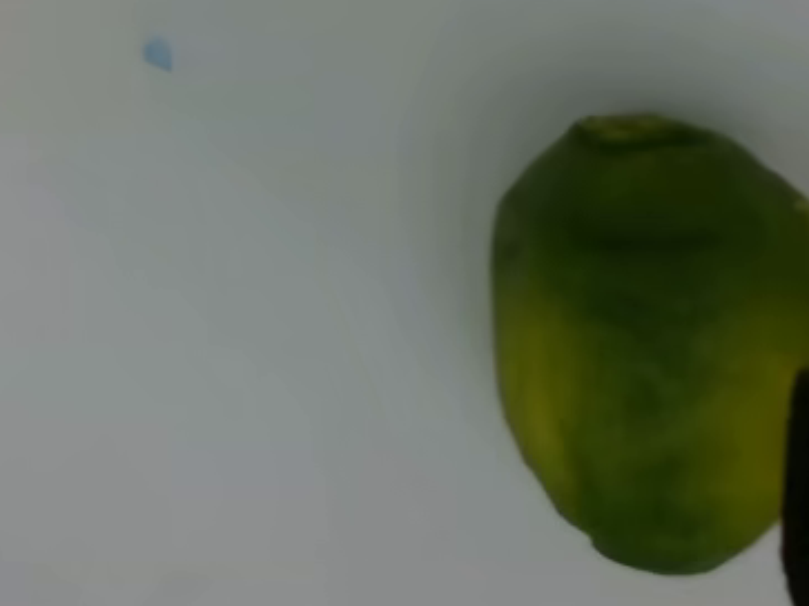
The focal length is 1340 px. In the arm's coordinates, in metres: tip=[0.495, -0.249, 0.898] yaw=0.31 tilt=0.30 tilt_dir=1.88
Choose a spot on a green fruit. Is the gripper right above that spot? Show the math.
Green fruit: at (663, 335)
Going straight down, the gripper lands at: (332, 181)
Gap right in the image: about 0.054 m
Gap up in the image: about -0.017 m
Image right, in the arm's axes = (cos(yaw), sin(yaw)) = (cos(0.31), sin(0.31)) = (0.952, 0.305)
Image up, in the arm's axes = (-sin(yaw), cos(yaw)) = (-0.305, 0.952)
Move = gap right * image right + gap up * image up = 0.054 * (0.952, 0.305) + (-0.017) * (-0.305, 0.952) = (0.057, 0.000) m
Target = tip + move = (0.495, -0.249) + (0.057, 0.000) = (0.552, -0.249) m
Length of the move = sqrt(0.057^2 + 0.000^2) = 0.057 m
Lined up (within 0.02 m)? 0.057 >= 0.02, so no
